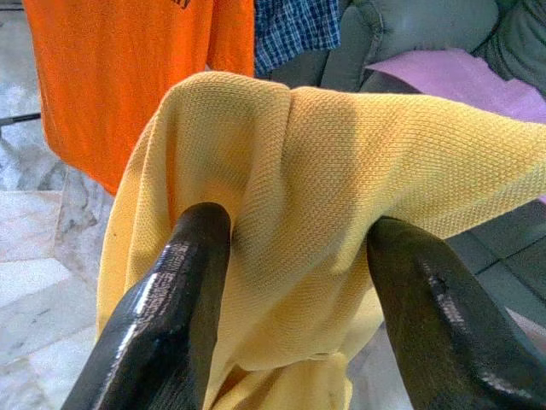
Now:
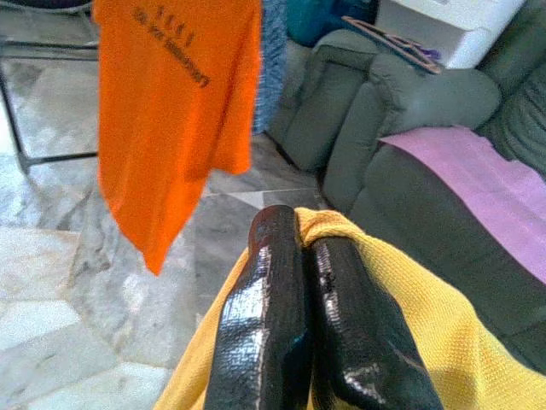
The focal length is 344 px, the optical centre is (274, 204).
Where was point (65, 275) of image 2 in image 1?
[51, 234]
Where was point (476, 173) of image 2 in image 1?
[469, 95]
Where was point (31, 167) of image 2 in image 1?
[2, 128]
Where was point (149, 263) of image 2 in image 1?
hidden
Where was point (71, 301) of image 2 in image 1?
[60, 258]
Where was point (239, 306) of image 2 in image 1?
on the gripper
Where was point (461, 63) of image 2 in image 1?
out of view
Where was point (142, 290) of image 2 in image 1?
hidden
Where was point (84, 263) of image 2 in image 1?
[69, 221]
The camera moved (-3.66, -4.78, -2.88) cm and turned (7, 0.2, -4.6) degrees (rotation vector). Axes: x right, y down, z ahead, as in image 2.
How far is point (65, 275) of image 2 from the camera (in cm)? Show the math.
Same point in image 1: (51, 234)
Lens distortion: small
Without the rotation = (51, 234) rotated by (-7, -0.2, 4.6) degrees = (42, 259)
Shift in x = 42 - 65 = -23 px
Pixels from centre = 42 - 274 = -232 px
Depth = (focal length * move right - pixels from centre * move ahead) / shift = (344 * (-3.66) - (-232) * (-2.88)) / (-23) = (-1259.04 - 668.16) / (-23) = -1927.2 / (-23) = 83.8 cm
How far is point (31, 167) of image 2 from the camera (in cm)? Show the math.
Same point in image 1: (2, 128)
Lens distortion: small
Without the rotation = (2, 128) rotated by (-7, -0.2, 4.6) degrees = (11, 150)
Shift in x = 11 - 31 = -20 px
Pixels from centre = 11 - 274 = -263 px
Depth = (focal length * move right - pixels from centre * move ahead) / shift = (344 * (-3.66) - (-263) * (-2.88)) / (-20) = (-1259.04 - 757.44) / (-20) = -2016.48 / (-20) = 100.8 cm
